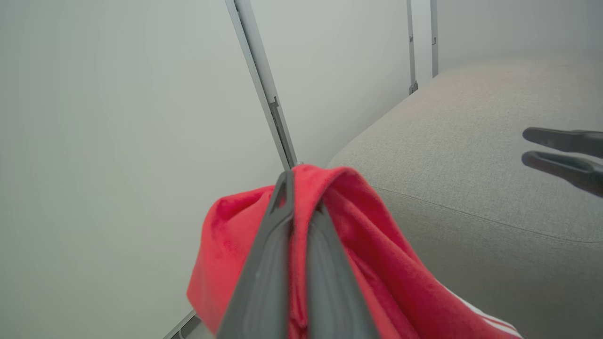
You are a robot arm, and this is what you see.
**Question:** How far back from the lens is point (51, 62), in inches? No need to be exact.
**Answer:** 15 inches

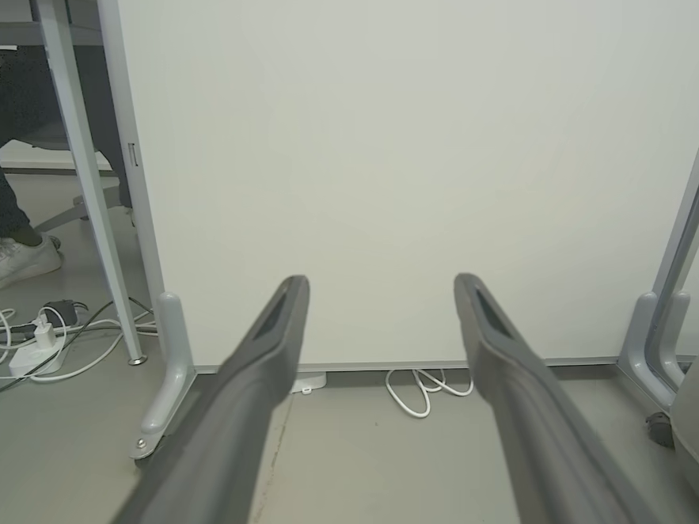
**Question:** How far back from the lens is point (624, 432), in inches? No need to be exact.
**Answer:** 28 inches

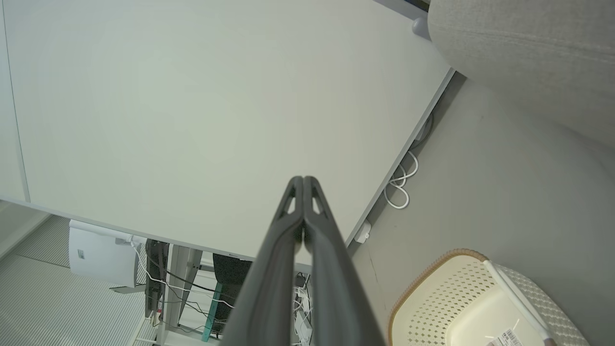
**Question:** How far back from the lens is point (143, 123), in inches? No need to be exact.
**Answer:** 27 inches

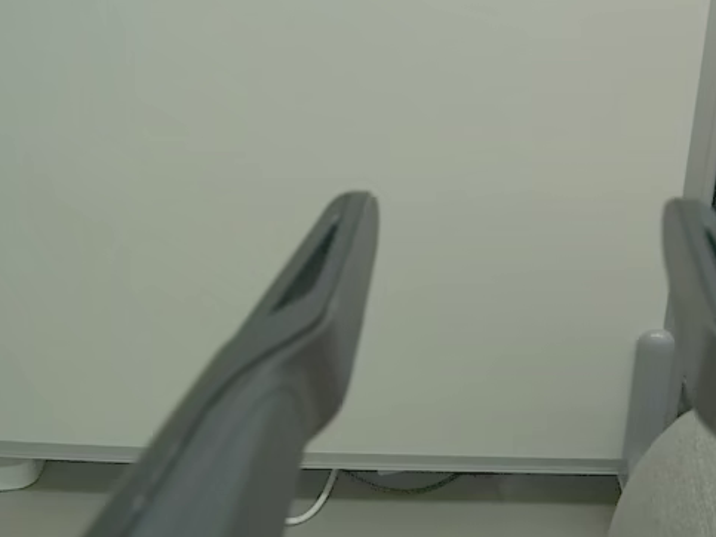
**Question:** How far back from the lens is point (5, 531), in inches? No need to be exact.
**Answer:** 35 inches

